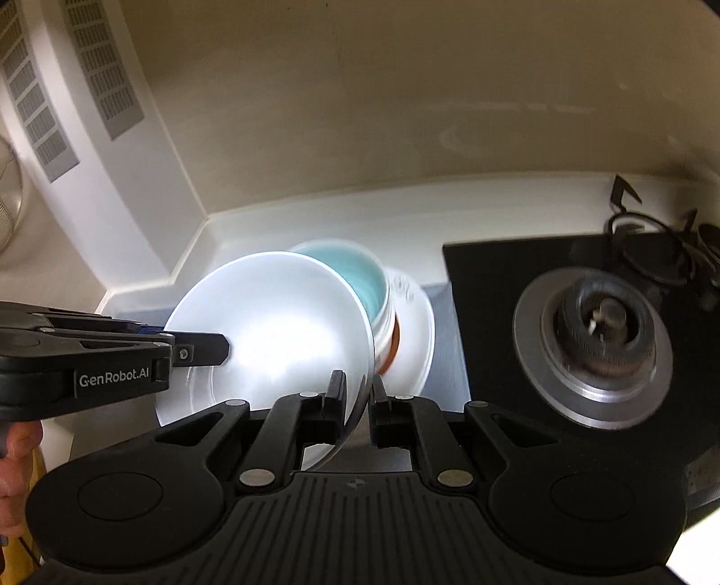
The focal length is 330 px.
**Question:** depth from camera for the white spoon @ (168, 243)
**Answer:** I don't see a white spoon.

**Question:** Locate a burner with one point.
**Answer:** (598, 333)

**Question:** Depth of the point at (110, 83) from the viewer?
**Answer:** Maybe 0.264 metres.

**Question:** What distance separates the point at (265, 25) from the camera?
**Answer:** The depth is 0.293 metres.

